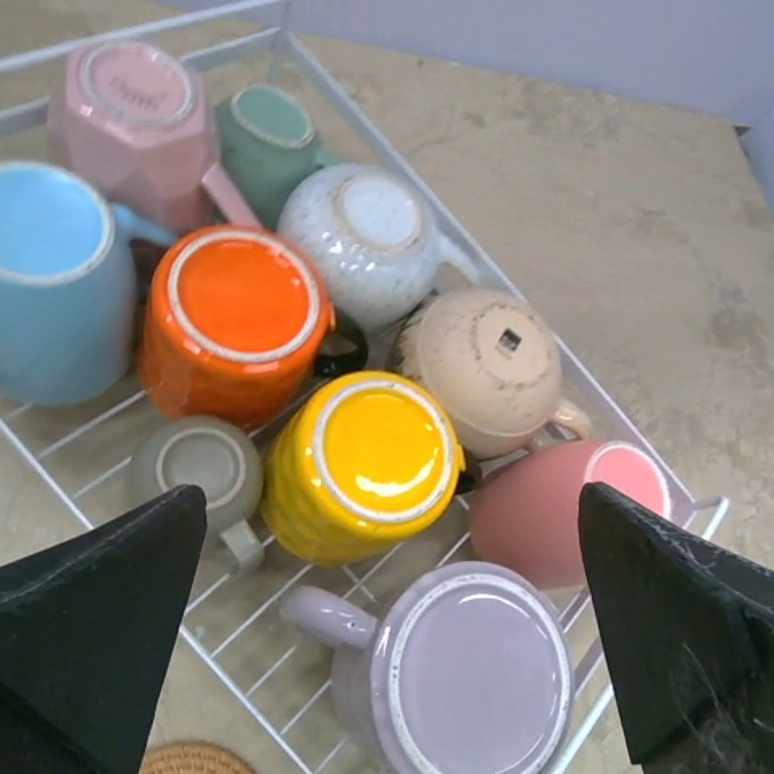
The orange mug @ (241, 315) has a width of eleven centimetres.
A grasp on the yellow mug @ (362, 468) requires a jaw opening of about eleven centimetres.
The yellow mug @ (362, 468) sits twenty-nine centimetres from the camera.
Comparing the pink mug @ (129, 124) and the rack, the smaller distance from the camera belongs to the pink mug.
